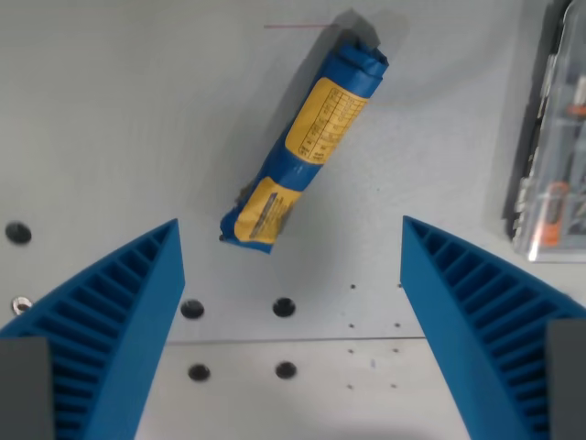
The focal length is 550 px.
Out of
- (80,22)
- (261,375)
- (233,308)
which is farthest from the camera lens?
(261,375)

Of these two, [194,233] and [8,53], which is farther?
[194,233]

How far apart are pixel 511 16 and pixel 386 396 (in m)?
0.305

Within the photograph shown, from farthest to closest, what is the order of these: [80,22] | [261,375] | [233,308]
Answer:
[261,375] > [233,308] > [80,22]

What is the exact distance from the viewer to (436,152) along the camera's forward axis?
0.376 meters

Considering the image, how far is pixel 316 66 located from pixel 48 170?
0.191 meters

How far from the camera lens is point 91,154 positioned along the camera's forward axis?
0.370m

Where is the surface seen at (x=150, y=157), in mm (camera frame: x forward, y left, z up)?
(371, 97, 46)

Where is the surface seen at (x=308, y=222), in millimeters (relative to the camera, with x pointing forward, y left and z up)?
(396, -9, 3)

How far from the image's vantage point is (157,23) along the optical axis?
0.335 meters

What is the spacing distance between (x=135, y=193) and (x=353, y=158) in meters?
0.152

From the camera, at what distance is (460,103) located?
0.361 meters

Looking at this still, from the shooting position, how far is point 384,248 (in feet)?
1.337

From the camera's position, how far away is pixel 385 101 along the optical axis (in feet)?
1.180

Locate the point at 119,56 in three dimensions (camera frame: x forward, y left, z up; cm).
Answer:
(34.3, 10.8, 10.4)

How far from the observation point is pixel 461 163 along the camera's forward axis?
380 mm

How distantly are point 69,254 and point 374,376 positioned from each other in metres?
0.257

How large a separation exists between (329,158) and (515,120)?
12.4 cm

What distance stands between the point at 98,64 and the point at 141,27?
1.42 inches

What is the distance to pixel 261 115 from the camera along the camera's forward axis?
361mm

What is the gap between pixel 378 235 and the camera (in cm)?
40.3

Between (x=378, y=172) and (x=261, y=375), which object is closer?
(x=378, y=172)

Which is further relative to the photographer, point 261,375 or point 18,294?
point 261,375
